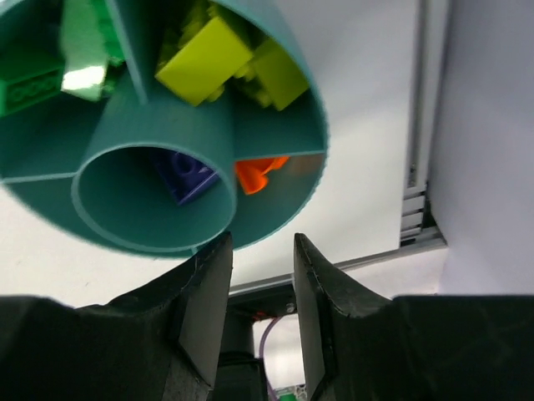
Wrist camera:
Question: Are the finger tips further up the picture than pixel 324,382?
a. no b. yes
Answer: b

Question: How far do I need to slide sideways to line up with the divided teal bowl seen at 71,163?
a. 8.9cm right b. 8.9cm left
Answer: b

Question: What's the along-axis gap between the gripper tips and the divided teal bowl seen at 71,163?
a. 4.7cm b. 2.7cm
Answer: b

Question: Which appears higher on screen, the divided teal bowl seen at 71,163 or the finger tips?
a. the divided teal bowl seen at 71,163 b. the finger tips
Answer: a

